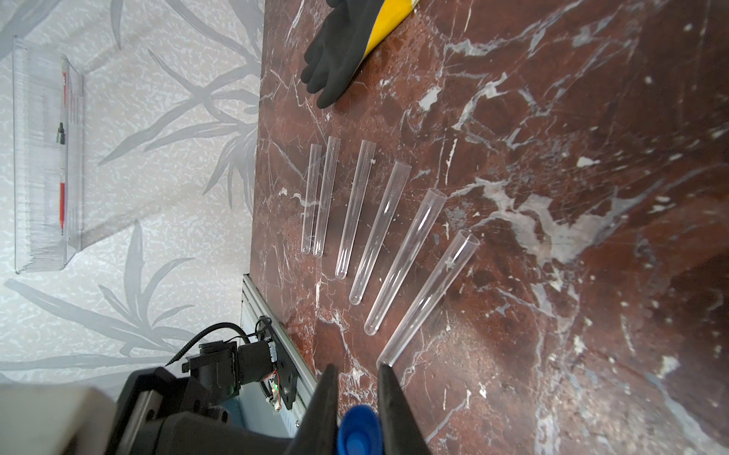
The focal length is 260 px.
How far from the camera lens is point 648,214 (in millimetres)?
113

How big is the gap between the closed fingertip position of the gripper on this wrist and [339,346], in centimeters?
24.1

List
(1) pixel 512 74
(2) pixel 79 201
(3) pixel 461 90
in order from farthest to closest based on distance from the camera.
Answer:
(2) pixel 79 201 → (3) pixel 461 90 → (1) pixel 512 74

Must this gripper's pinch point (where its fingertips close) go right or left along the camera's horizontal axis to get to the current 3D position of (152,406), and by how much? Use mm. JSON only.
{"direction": "left", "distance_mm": 103}

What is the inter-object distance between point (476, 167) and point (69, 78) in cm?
64.7

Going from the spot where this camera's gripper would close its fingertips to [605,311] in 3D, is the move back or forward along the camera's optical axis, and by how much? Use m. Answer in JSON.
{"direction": "forward", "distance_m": 0.029}

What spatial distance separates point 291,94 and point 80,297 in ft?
2.039

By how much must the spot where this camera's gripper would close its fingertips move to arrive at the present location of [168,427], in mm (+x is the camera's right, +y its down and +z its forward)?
(-84, 33, 19)

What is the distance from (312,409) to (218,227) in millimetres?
711

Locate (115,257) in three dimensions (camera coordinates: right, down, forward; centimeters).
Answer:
(-54.9, 6.1, 58.4)

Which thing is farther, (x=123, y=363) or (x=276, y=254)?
(x=123, y=363)

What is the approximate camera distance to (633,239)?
0.381 feet

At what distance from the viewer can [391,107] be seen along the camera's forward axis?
0.807ft

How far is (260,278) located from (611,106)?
0.620 metres

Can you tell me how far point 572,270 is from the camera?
0.440 feet

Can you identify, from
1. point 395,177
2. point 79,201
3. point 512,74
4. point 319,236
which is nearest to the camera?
point 512,74

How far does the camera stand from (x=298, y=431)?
0.065m

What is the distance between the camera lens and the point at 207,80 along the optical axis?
0.613m

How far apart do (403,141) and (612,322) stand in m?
0.179

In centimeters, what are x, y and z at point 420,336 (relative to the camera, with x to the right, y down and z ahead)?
(5.4, 8.4, 21.4)

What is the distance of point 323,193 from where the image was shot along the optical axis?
1.127 ft

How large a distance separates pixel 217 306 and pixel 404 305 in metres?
0.675

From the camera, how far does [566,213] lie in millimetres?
136

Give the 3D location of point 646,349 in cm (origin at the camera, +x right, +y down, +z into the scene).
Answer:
(12.8, 5.0, 11.3)

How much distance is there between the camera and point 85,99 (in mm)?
511

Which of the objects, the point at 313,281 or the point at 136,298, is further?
the point at 136,298

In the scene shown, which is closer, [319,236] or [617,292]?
[617,292]
